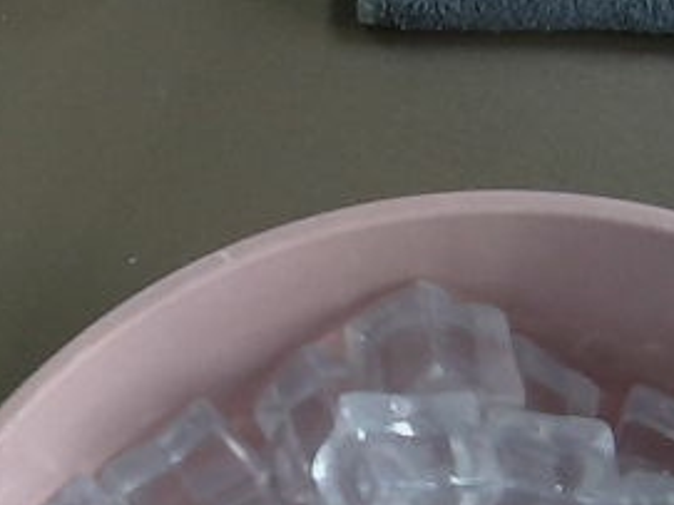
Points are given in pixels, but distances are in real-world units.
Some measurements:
est. distance the spot at pixel x=220, y=18 to the spot at pixel x=63, y=180 = 5.7 cm
camera range to the spot at pixel x=314, y=138 = 28.4 cm
nearer item, the spot at pixel x=506, y=120 vs the spot at pixel x=456, y=498 = The spot at pixel x=456, y=498
the spot at pixel x=38, y=123 z distance from camera = 28.5 cm
